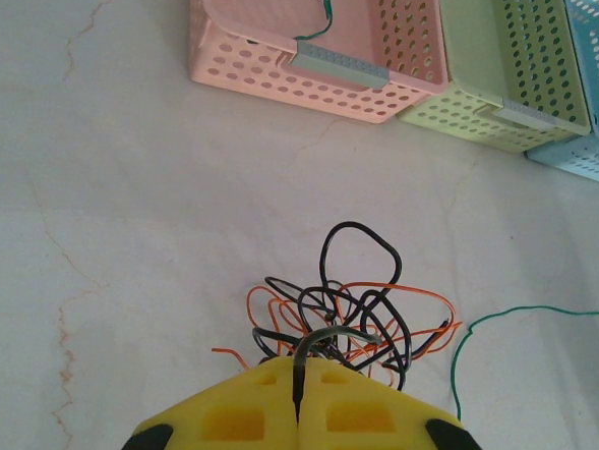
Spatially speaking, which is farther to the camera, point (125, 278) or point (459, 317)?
point (459, 317)

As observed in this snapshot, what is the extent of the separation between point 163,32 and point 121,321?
227 millimetres

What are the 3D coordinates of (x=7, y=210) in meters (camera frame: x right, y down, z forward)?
(-0.180, -0.009, 0.241)

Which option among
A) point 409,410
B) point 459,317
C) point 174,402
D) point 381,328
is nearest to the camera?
point 409,410

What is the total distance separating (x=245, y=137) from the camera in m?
0.330

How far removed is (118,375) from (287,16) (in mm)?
336

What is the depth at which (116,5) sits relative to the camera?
1.008 ft

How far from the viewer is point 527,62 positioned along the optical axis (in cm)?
50.3

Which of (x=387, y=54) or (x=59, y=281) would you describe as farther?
(x=387, y=54)

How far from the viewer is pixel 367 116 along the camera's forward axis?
0.379 metres

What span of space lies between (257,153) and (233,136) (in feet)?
0.078

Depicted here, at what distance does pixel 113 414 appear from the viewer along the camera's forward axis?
239mm

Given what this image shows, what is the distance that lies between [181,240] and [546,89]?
1.504 feet

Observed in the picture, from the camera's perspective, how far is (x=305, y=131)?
0.360 metres

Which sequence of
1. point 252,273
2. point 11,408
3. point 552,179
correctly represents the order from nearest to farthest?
point 11,408, point 252,273, point 552,179

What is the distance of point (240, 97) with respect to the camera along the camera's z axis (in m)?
0.338

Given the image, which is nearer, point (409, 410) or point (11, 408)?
point (409, 410)

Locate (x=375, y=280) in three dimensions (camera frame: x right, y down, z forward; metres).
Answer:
(0.067, 0.049, 0.354)

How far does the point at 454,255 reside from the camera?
407 mm

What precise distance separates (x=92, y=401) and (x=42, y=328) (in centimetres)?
5.3

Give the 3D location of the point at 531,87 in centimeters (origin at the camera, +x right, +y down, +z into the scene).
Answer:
(28.6, -17.0, 49.4)

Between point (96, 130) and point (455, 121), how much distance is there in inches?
13.11

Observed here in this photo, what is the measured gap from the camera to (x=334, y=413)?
0.070 meters
